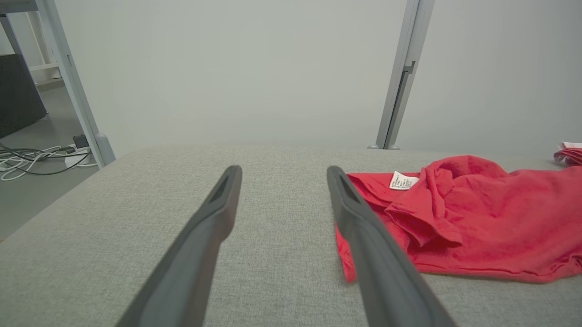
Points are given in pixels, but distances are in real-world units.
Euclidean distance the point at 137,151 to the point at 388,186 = 0.48 meters
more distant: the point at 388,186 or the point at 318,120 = the point at 318,120
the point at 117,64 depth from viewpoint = 0.71 meters
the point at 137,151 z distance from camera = 0.46 meters
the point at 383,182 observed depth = 0.27 meters
